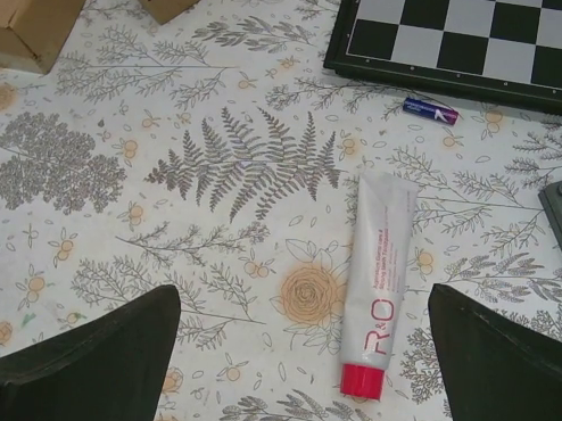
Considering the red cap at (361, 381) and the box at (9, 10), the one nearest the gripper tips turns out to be the red cap.
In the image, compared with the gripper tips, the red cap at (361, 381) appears lower.
